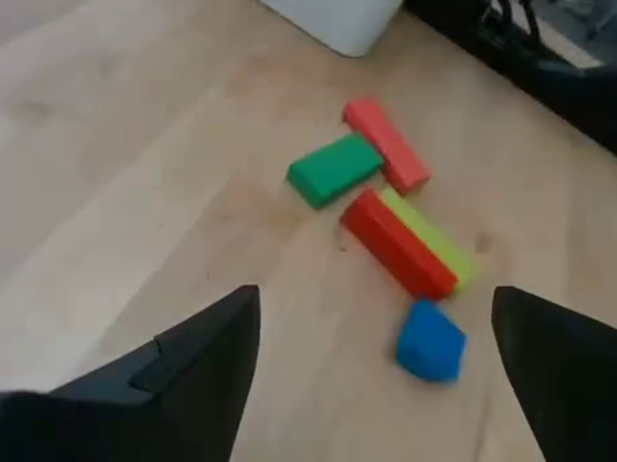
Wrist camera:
> Under 600 mm from the camera, the green block at pixel (333, 170)?
Yes.
> I'd like the distance from the camera to the blue cube at pixel (428, 343). [mm] No need to be exact. Number only.
223
> Tell me the distance from the viewpoint to the red bar at pixel (395, 244). [mm] No need to be exact. Number only.
245
> Find the distance between the yellow bar at pixel (435, 240) and the camera. [mm] No need to be exact. Number only.
260
